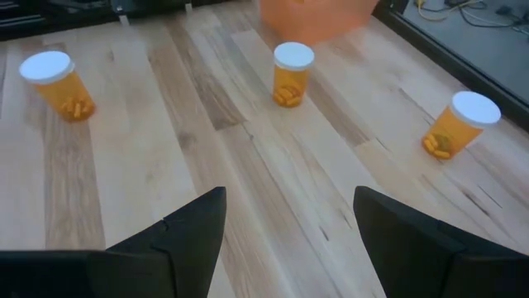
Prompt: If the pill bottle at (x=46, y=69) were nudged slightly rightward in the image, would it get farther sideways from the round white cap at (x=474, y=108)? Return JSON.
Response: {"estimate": "no"}

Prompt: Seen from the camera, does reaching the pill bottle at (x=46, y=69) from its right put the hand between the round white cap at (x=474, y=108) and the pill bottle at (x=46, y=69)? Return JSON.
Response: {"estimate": "yes"}

